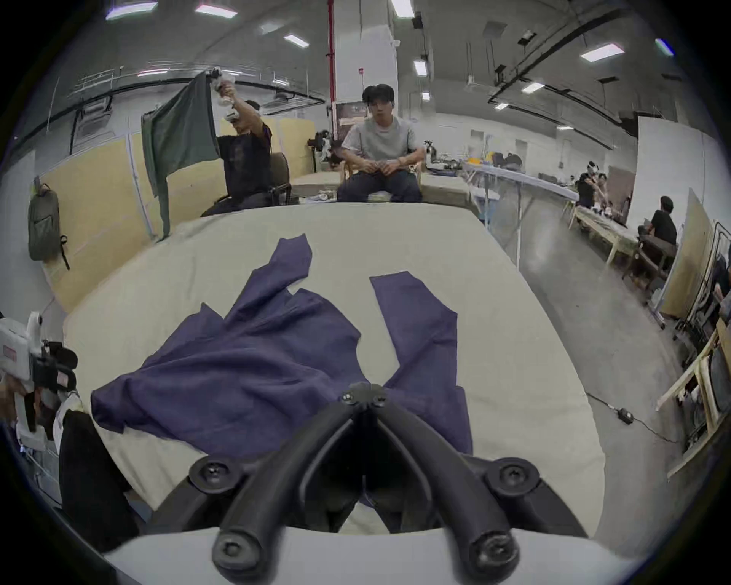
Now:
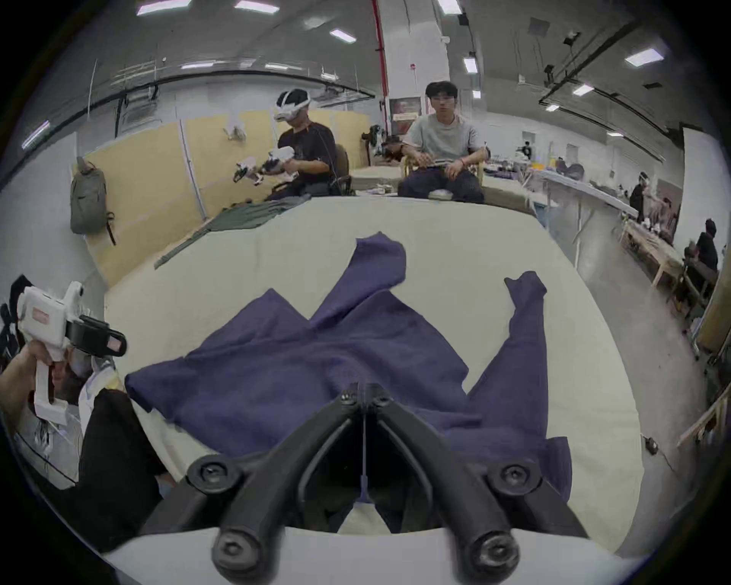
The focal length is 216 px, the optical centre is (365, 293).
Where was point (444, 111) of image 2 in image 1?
[381, 115]
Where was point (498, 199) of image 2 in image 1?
[438, 197]
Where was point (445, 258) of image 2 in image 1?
[366, 259]
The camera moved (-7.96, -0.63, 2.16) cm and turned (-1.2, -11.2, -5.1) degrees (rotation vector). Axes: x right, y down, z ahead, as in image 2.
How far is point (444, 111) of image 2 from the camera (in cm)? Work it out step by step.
In image 1: (381, 115)
Lens distortion: too large to triangulate
Depth ≈ 100.8 cm
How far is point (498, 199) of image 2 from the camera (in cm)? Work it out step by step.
In image 1: (438, 197)
Lens distortion: too large to triangulate
Depth ≈ 138.2 cm
